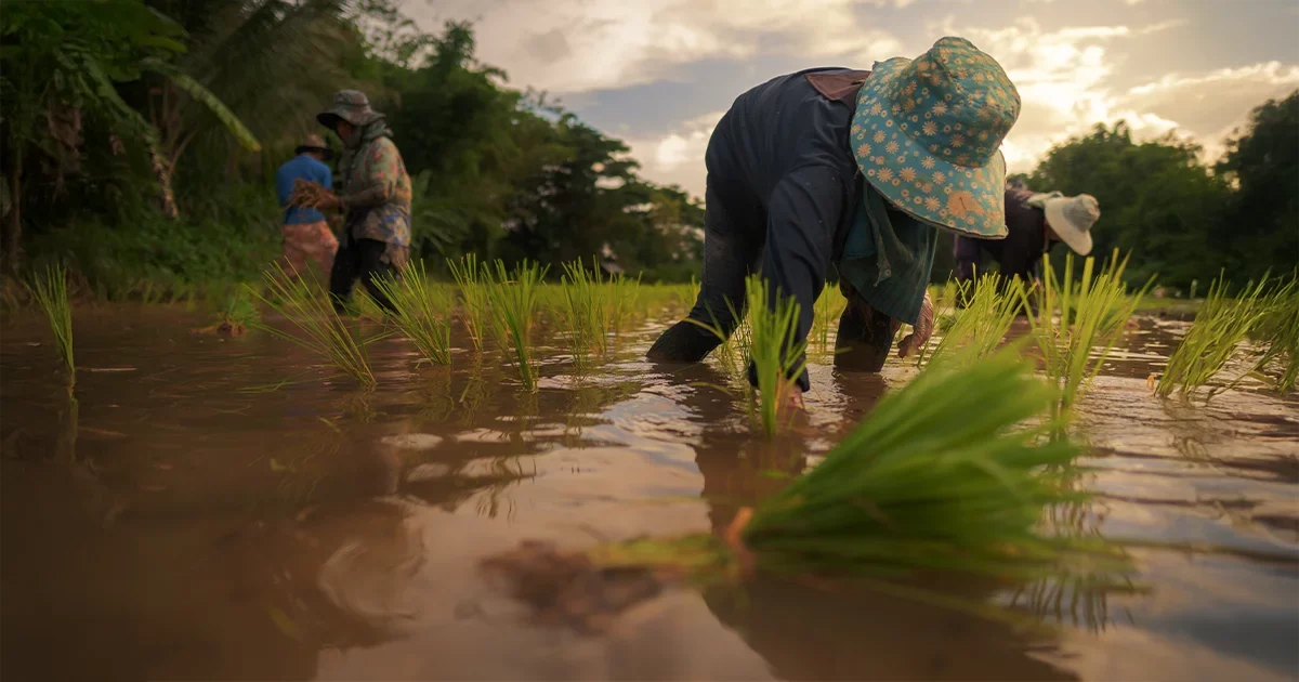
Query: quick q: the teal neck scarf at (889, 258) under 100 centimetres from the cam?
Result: no
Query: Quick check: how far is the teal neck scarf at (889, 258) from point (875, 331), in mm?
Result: That's roughly 302 millimetres.
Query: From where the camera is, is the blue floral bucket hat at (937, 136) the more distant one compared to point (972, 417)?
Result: yes
